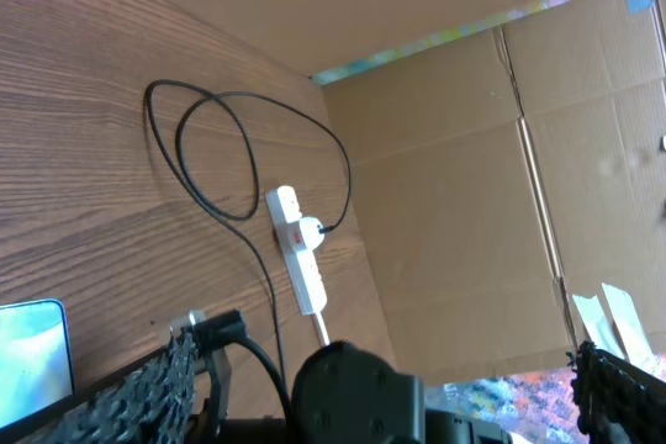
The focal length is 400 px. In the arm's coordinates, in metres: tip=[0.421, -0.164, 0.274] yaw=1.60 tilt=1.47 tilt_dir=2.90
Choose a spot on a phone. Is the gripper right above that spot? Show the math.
Phone: pixel (32, 357)
Going straight down, the gripper lands: left of the image
Gap right in the image ≈ 0.066 m
Gap up in the image ≈ 0.085 m
Image right, in the arm's axes = (cos(yaw), sin(yaw)) = (cos(1.60), sin(1.60)) = (-0.029, 1.000)
Image up, in the arm's axes = (-sin(yaw), cos(yaw)) = (-1.000, -0.029)
Move = gap right × image right + gap up × image up = 0.066 × (-0.029, 1.000) + 0.085 × (-1.000, -0.029) = (-0.087, 0.064) m
New position = tip + move = (0.421, -0.164) + (-0.087, 0.064) = (0.334, -0.100) m
Length of the move = √((-0.087)² + 0.064²) = 0.108 m
Lined up (within 0.02 m)? 0.108 ≥ 0.02, so no
